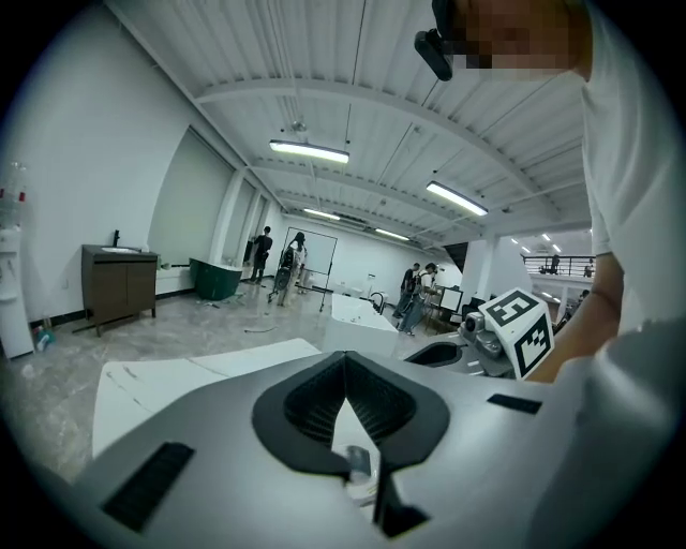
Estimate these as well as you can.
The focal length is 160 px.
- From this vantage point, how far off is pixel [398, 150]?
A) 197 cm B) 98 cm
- A)
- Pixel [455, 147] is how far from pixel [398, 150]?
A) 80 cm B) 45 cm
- A)
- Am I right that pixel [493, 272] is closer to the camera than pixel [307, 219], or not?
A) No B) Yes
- B)
